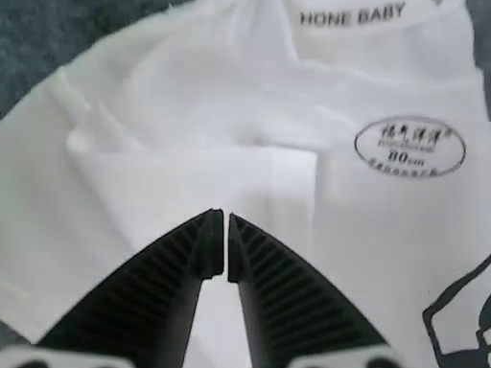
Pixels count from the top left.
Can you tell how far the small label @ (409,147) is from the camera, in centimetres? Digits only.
14.7
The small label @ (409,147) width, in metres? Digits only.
0.022
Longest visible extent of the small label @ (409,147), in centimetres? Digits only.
3.7
